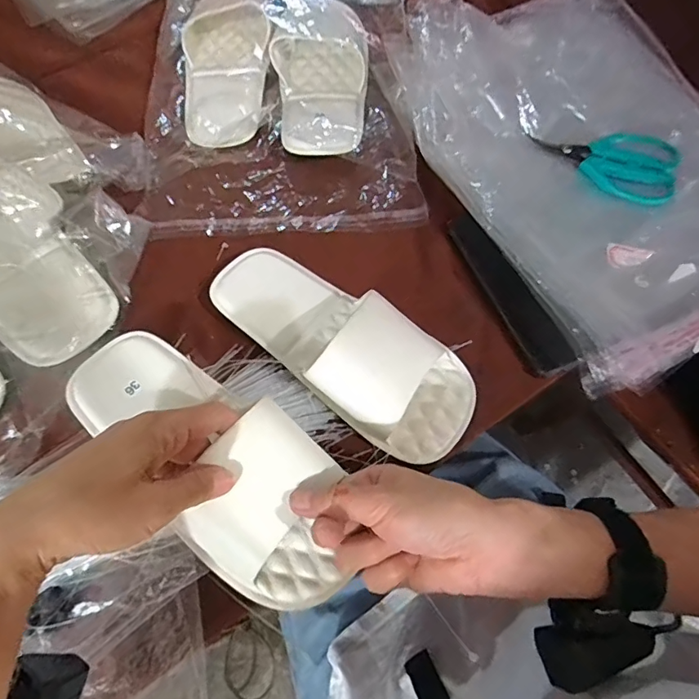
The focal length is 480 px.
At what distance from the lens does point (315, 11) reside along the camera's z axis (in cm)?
50.3

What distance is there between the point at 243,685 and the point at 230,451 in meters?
0.904

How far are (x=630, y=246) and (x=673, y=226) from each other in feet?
0.154

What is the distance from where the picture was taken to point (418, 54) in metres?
0.428

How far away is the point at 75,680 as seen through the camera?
25.3 cm

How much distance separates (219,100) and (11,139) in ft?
0.656

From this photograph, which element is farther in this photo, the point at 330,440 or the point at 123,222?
the point at 123,222

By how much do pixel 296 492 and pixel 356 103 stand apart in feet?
1.338

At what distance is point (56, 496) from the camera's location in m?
0.211

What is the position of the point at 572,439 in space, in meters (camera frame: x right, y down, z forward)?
(0.517, 0.209, 1.120)

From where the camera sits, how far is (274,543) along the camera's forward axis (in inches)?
11.65

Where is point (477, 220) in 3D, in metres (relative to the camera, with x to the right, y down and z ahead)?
(0.111, -0.112, 0.420)

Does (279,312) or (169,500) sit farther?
(279,312)

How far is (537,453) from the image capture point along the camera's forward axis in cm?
118.5

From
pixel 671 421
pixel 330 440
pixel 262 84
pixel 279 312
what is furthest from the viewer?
pixel 671 421

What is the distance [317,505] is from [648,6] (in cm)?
81.0

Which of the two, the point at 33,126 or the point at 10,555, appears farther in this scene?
the point at 33,126

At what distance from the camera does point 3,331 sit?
1.295 ft

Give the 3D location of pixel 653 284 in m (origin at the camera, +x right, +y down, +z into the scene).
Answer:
(0.254, -0.054, 0.404)

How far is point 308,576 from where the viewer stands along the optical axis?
1.000ft

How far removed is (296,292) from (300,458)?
0.157 m

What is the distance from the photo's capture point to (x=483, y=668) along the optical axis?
0.395 metres

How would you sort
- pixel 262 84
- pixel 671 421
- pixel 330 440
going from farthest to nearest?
pixel 671 421, pixel 262 84, pixel 330 440
